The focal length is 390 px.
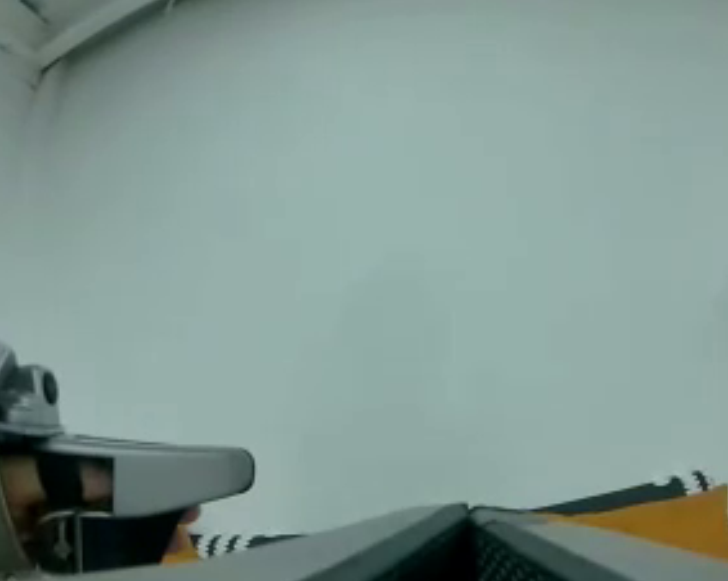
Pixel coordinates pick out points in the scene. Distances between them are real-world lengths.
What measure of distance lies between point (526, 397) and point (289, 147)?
1.015 m

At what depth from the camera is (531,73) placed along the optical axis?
3.397 feet

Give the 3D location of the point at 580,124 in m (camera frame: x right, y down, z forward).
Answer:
(0.593, -0.495, 0.958)

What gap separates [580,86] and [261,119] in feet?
3.350

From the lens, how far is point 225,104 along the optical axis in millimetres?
1358

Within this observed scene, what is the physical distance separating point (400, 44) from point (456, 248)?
74.4 cm

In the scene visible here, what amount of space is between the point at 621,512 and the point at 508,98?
1.133 m

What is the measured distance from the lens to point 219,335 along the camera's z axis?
3.828 feet

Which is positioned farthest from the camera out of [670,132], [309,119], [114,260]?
[114,260]

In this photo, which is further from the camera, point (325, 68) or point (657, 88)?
point (325, 68)

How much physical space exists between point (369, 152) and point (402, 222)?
0.249 metres

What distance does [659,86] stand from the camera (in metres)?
0.903

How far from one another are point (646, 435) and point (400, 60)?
1.330 metres

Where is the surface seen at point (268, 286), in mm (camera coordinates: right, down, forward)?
(-274, -12, 1145)

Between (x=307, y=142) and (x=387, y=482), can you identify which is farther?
(x=307, y=142)

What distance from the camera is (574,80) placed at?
38.93 inches

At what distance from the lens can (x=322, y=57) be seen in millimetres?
1271

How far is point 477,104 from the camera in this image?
106.5 centimetres

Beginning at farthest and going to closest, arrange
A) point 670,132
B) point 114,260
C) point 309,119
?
point 114,260
point 309,119
point 670,132

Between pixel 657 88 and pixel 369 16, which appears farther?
pixel 369 16

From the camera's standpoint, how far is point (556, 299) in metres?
0.890

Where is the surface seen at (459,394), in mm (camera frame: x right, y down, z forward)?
(230, 260, 922)

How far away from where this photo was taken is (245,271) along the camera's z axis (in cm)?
117.9
